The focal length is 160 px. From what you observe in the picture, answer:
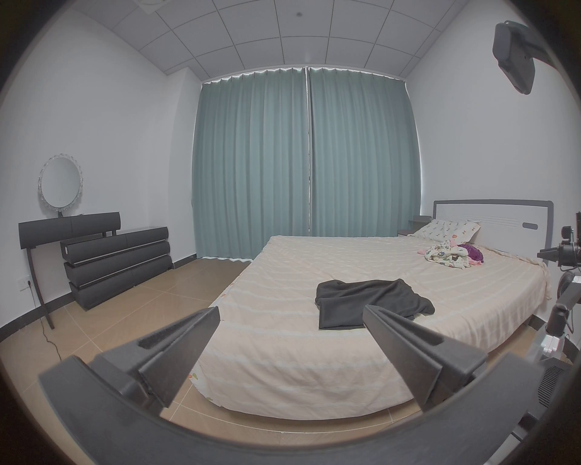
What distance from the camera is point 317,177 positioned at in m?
1.930

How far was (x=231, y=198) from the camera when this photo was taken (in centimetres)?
206.7

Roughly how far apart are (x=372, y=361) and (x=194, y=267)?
83.91 inches

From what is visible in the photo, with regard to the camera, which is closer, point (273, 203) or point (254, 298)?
point (254, 298)

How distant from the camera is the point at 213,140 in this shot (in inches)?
77.01

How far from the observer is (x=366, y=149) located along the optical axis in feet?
5.962

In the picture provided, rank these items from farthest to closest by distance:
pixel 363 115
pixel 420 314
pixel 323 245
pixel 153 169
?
pixel 363 115, pixel 153 169, pixel 323 245, pixel 420 314

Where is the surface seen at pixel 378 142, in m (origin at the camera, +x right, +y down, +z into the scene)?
(1.217, -1.224, 1.785)

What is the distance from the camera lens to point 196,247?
2.212 m

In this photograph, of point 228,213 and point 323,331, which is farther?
point 228,213

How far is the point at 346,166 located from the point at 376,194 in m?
0.551

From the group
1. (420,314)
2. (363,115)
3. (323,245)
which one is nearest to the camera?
(420,314)

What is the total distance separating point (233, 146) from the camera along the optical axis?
1.955 m

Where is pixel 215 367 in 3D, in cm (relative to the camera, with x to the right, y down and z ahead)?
(-16.4, 29.8, 26.1)

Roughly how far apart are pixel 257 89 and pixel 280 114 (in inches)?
23.72

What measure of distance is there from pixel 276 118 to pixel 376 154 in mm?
1443

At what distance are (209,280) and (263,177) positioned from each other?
140.6cm

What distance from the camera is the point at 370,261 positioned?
2.682 feet

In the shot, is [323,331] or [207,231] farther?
[207,231]

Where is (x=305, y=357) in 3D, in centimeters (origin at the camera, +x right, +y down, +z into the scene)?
(3.4, 26.4, 27.8)

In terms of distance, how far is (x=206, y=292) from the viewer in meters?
1.271

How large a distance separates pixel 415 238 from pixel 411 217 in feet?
2.223

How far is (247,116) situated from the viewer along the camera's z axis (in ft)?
6.144
